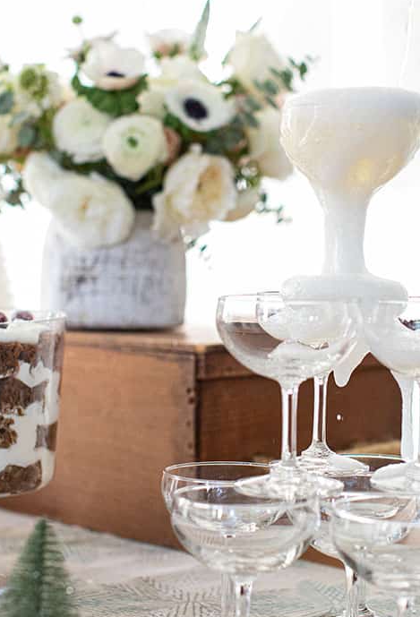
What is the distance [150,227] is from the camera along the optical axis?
1.50 metres

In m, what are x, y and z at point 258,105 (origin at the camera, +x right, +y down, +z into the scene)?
(0.06, -0.25, 1.48)

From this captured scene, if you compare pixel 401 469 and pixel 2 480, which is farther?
pixel 2 480

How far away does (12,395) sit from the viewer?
1.06 meters

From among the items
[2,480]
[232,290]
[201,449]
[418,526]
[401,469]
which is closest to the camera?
[418,526]

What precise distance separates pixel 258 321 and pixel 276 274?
2228 mm

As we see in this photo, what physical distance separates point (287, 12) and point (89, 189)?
171 centimetres

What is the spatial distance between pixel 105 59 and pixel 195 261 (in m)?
1.84

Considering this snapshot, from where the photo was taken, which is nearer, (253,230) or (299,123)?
(299,123)

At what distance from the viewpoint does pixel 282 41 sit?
301cm

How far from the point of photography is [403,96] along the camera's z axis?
92 centimetres

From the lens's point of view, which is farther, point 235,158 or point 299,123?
point 235,158

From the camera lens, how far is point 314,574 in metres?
1.15

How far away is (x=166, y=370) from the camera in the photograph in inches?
52.4

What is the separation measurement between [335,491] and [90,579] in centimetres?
37

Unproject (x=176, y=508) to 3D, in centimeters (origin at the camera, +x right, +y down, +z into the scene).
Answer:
(-2, 13, 78)

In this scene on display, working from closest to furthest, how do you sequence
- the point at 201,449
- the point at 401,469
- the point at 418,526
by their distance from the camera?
the point at 418,526 < the point at 401,469 < the point at 201,449

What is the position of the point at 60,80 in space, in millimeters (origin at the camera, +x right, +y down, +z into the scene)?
(-184, -281, 1487)

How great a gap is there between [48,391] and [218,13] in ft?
7.66

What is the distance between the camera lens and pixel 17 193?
152cm

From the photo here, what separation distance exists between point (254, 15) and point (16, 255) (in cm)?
110

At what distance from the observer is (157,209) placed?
57.2 inches

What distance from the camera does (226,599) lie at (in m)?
0.94
